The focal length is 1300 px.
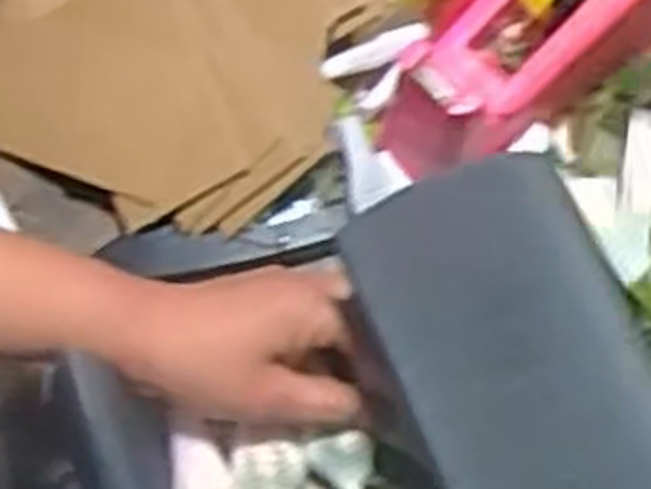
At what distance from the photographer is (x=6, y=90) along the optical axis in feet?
2.48

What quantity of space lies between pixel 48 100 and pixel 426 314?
12.83 inches

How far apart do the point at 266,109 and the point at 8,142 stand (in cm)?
15.5

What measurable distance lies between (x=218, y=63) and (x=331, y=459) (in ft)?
0.78

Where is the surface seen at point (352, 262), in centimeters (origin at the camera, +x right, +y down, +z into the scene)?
(1.1, 0.7, 53.1)

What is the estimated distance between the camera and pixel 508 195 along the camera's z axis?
1.721ft

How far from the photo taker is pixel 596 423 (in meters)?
0.49

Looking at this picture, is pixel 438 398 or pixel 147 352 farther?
pixel 147 352

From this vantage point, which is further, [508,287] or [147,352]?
[147,352]

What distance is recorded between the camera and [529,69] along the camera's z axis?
69.5 centimetres

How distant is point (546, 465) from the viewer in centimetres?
49.2

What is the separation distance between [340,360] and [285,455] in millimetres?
55

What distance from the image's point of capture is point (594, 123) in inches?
29.37

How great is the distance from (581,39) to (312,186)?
6.57 inches

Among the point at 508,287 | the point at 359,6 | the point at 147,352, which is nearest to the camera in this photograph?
the point at 508,287

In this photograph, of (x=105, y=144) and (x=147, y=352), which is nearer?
(x=147, y=352)

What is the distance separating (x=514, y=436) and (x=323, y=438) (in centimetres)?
14.0

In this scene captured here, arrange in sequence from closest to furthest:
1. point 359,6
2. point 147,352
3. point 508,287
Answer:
point 508,287, point 147,352, point 359,6

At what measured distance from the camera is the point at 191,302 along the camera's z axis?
0.59 metres

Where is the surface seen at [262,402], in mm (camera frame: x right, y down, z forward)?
(-29, 71, 592)

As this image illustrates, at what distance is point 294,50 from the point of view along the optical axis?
0.71 m

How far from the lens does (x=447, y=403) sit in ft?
1.67

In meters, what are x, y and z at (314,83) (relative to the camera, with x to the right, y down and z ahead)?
(-0.006, -0.089, 0.720)
